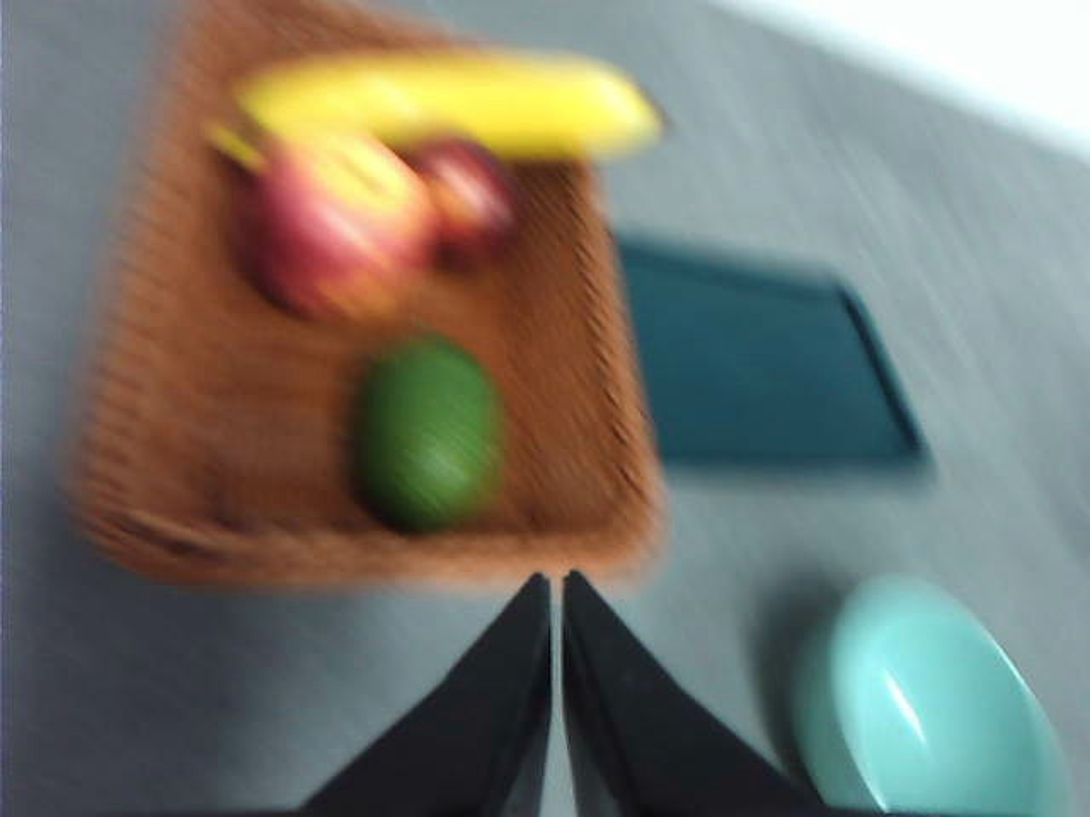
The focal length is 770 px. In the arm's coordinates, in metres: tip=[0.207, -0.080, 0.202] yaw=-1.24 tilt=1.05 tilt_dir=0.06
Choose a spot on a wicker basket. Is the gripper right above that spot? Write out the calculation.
Wicker basket: pixel (210, 477)
Where the gripper would land: (331, 794)
Error right in the image ~ -0.064 m
Error up in the image ~ 0.098 m
Image right, in the arm's axes = (cos(yaw), sin(yaw)) = (cos(-1.24), sin(-1.24)) = (0.325, -0.946)
Image up, in the arm's axes = (-sin(yaw), cos(yaw)) = (0.946, 0.325)
Move = error right * image right + error up * image up = -0.064 * (0.325, -0.946) + 0.098 * (0.946, 0.325) = (0.072, 0.092) m
Goal = tip + move = (0.207, -0.080) + (0.072, 0.092) = (0.279, 0.012) m
Distance to move = sqrt(0.072**2 + 0.092**2) = 0.117 m
Lined up (within 0.02 m)? 0.117 >= 0.02, so no
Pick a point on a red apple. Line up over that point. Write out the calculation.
Red apple: pixel (343, 211)
Where the gripper would land: (331, 794)
Error right in the image ~ -0.043 m
Error up in the image ~ 0.181 m
Image right, in the arm's axes = (cos(yaw), sin(yaw)) = (cos(-1.24), sin(-1.24)) = (0.325, -0.946)
Image up, in the arm's axes = (-sin(yaw), cos(yaw)) = (0.946, 0.325)
Move = error right * image right + error up * image up = -0.043 * (0.325, -0.946) + 0.181 * (0.946, 0.325) = (0.157, 0.100) m
Goal = tip + move = (0.207, -0.080) + (0.157, 0.100) = (0.364, 0.020) m
Distance to move = sqrt(0.157**2 + 0.100**2) = 0.186 m
Lined up to begin with (within 0.02 m)? 0.186 >= 0.02, so no
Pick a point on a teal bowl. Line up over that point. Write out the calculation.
Teal bowl: pixel (913, 715)
Where the gripper would land: (331, 794)
Error right in the image ~ 0.269 m
Error up in the image ~ 0.051 m
Image right, in the arm's axes = (cos(yaw), sin(yaw)) = (cos(-1.24), sin(-1.24)) = (0.325, -0.946)
Image up, in the arm's axes = (-sin(yaw), cos(yaw)) = (0.946, 0.325)
Move = error right * image right + error up * image up = 0.269 * (0.325, -0.946) + 0.051 * (0.946, 0.325) = (0.136, -0.238) m
Goal = tip + move = (0.207, -0.080) + (0.136, -0.238) = (0.343, -0.318) m
Distance to move = sqrt(0.136**2 + (-0.238)**2) = 0.274 m
Lined up to begin with (within 0.02 m)? 0.274 >= 0.02, so no
